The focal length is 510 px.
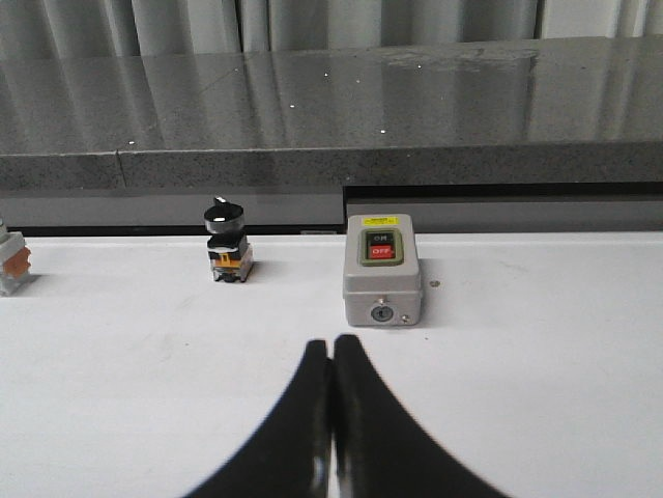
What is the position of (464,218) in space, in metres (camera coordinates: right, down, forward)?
(0.138, -0.019, 0.516)

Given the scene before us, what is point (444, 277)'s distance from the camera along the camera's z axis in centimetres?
45.0

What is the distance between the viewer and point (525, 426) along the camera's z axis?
1.005 ft

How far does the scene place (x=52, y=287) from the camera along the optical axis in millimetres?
472

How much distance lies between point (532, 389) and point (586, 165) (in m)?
0.231

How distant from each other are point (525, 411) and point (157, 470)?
222 millimetres

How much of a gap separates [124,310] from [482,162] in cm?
34.2

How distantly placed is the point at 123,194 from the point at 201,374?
0.837 feet

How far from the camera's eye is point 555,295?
41.9 cm

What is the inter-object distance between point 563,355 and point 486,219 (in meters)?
0.186

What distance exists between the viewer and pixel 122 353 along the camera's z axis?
38.6 centimetres

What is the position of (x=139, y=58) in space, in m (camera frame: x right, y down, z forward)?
(-0.380, -0.358, 1.034)

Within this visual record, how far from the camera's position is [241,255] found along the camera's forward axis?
17.87 inches

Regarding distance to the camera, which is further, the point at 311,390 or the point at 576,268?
the point at 576,268

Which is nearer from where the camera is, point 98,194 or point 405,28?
point 98,194

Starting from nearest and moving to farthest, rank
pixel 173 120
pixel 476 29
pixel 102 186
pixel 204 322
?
pixel 204 322 < pixel 102 186 < pixel 173 120 < pixel 476 29

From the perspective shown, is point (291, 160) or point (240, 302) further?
point (291, 160)

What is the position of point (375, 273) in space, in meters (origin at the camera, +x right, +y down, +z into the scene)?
(0.035, 0.027, 0.373)

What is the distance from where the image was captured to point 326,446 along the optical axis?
73mm

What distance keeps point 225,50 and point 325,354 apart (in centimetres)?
106.3

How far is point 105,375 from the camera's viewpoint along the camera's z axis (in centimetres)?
36.6

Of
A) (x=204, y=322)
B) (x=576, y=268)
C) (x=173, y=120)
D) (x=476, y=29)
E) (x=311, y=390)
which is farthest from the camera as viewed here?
(x=476, y=29)

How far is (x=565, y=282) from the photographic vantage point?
433 mm
